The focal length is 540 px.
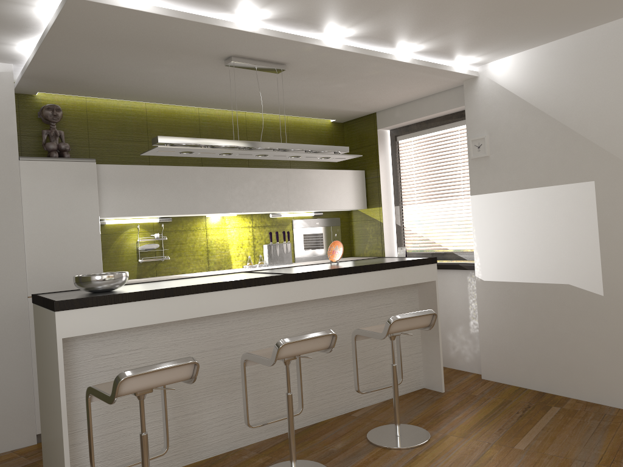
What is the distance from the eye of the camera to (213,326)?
3.52 meters

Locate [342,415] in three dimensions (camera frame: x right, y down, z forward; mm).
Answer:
(239, 1384, 4111)

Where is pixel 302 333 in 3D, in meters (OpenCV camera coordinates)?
(-0.06, 0.73, 3.93)

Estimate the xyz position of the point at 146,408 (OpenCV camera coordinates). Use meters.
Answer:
(-0.99, 1.05, 3.24)

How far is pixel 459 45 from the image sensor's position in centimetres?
411

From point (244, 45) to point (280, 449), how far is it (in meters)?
2.67

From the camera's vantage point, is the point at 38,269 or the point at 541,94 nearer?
the point at 38,269

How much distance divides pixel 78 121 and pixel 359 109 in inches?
108

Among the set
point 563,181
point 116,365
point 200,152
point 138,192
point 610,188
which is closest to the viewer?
point 116,365

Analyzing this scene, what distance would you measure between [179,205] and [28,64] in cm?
160

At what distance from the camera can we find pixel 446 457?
3.25 metres

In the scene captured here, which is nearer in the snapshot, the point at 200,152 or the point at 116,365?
the point at 116,365

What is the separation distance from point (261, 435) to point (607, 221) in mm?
2884

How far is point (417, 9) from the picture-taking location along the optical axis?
3365 mm

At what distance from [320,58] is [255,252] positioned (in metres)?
2.30

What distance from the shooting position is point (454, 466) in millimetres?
3128

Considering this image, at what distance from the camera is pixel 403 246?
591 centimetres

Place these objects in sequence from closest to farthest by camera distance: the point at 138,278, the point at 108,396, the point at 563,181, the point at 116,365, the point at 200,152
the point at 108,396 → the point at 116,365 → the point at 200,152 → the point at 563,181 → the point at 138,278

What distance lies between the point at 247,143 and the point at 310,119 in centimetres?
239

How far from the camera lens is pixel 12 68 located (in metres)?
3.89

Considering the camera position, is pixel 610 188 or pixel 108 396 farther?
pixel 610 188

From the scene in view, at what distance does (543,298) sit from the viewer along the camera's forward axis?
4.31m

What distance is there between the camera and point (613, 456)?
312 centimetres
